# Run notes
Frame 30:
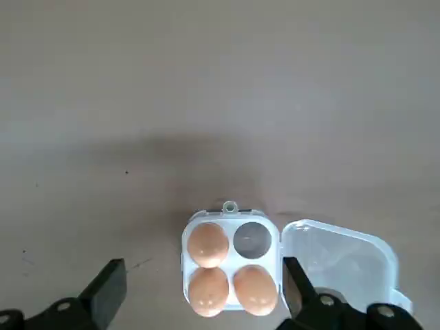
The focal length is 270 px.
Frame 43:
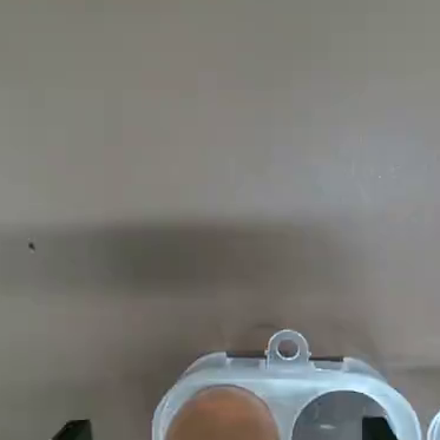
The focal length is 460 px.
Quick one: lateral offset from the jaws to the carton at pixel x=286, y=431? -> Right: 0.020 m.
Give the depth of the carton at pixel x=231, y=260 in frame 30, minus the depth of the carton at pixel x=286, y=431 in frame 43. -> 0.105 m.
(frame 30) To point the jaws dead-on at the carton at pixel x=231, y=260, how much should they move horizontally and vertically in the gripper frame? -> Right: 0.019 m / down: 0.061 m.
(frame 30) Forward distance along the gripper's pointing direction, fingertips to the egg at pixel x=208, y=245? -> About 0.100 m.
